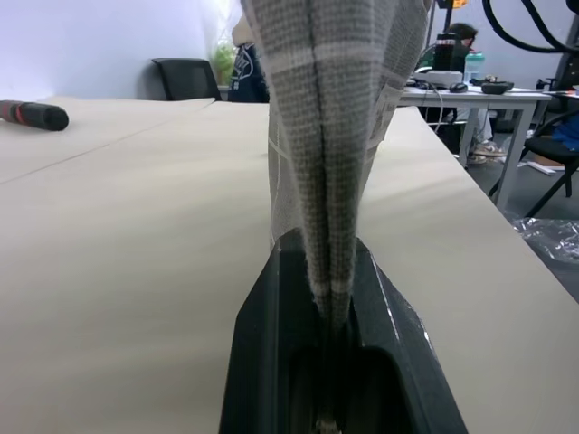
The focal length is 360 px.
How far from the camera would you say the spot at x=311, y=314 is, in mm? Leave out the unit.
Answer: 62
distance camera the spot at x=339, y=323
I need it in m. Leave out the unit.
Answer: 0.063
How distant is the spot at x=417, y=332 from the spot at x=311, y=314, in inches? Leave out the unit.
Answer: 0.7
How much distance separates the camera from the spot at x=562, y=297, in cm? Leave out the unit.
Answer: 17.6
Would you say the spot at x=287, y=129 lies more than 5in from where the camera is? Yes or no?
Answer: No
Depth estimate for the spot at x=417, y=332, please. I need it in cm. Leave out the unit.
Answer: 6.2
